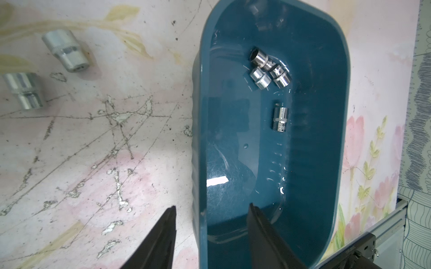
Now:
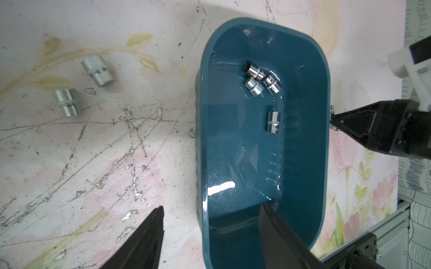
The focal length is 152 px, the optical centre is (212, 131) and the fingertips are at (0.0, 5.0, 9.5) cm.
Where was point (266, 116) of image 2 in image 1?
[272, 113]
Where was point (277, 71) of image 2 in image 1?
[286, 61]
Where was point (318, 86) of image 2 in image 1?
[335, 78]
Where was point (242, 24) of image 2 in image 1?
out of view
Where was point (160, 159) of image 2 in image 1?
[150, 162]
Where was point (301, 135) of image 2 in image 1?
[310, 133]
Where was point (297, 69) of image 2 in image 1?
[308, 59]
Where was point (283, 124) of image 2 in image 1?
[290, 122]
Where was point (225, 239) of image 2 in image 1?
[224, 248]
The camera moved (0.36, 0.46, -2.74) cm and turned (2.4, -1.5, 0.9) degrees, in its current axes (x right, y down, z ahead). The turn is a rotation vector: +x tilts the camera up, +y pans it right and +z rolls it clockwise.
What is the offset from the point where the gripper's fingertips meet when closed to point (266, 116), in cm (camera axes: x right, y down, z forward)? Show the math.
Same point in image 1: (272, 113)
Lens distortion: small
With the camera's turn undone = (272, 113) rotated by (-2.4, 1.5, -0.9) degrees = (276, 118)
Parallax in x = 276 - 266 = 10 px
Pixels from centre = 276 - 212 = 64 px
Depth = (focal length * move right - pixels from centre * move ahead) / parallax = (152 * 0.36 - 64 * (-2.74)) / 10 = (54.72 - (-175.36)) / 10 = 230.08 / 10 = 23.0 cm
Right of the camera ~ 8.2 cm
Down from the camera ~ -2.0 cm
Offset = (right, down, depth) - fingertips = (8.2, -2.0, 23.0) - (0.0, 5.0, 9.5) = (8.2, -7.0, 13.5) cm
Between the fingers? no
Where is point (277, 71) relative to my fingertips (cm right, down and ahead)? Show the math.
Same point in image 1: (286, 61)
Lens distortion: small
With the camera's turn undone = (286, 61) rotated by (-2.4, 1.5, -0.9) degrees = (289, 67)
Parallax in x = 289 - 277 = 12 px
Pixels from centre = 289 - 212 = 77 px
Depth = (focal length * move right - pixels from centre * move ahead) / parallax = (152 * 0.36 - 77 * (-2.74)) / 12 = (54.72 - (-210.98)) / 12 = 265.7 / 12 = 22.1 cm
Right of the camera ~ 9.5 cm
Down from the camera ~ -8.2 cm
Offset = (right, down, depth) - fingertips = (9.5, -8.2, 22.1) - (0.0, 5.0, 9.5) = (9.5, -13.2, 12.6) cm
Between the fingers? no
